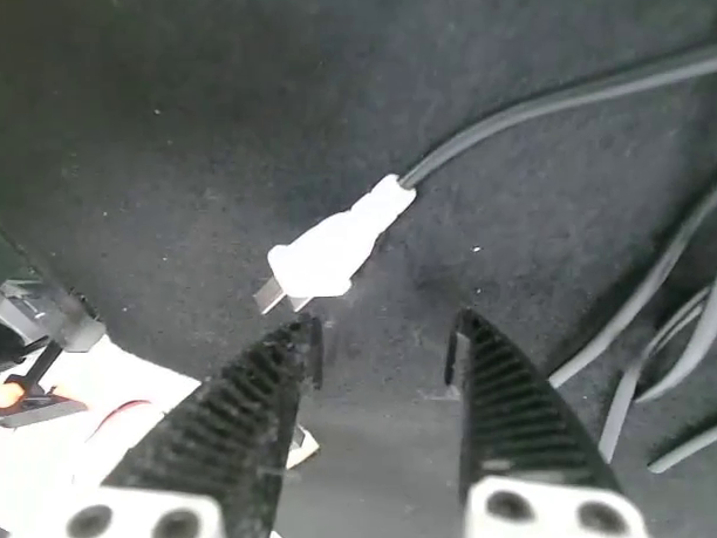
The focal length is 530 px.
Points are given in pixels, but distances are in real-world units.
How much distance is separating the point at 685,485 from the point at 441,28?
18.9 cm

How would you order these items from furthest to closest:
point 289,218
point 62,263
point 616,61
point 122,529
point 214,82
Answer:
point 62,263, point 289,218, point 214,82, point 616,61, point 122,529

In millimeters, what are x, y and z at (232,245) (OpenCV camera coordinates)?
(-38, -7, 160)

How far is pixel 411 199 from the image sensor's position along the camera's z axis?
131 mm

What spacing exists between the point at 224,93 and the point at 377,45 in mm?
39

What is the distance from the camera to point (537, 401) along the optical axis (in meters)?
0.099

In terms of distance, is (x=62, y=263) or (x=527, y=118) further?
(x=62, y=263)

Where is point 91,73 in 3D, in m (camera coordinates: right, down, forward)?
(-0.064, -0.047, 0.128)

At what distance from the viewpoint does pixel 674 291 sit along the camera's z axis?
0.135 meters

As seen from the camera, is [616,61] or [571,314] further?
[571,314]

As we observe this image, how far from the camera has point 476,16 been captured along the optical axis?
0.327ft

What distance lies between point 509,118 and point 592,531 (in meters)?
0.078

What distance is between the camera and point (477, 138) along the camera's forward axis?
0.384ft

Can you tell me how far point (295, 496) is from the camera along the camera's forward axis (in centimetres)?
29.3

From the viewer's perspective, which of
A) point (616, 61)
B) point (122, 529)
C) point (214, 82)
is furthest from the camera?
point (214, 82)

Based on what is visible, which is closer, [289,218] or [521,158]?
[521,158]

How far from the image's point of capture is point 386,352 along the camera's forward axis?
0.593 feet

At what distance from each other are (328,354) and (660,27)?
13.6 centimetres

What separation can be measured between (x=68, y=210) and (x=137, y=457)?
0.108 metres

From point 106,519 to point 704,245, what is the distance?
0.132 meters

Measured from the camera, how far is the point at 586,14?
0.313 ft

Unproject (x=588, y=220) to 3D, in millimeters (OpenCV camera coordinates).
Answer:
(54, -11, 126)

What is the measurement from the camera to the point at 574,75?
10.3cm
